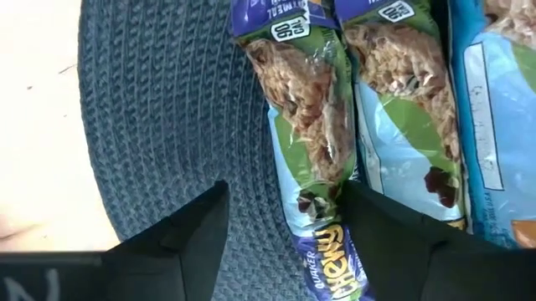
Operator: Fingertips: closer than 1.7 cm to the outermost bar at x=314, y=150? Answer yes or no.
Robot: no
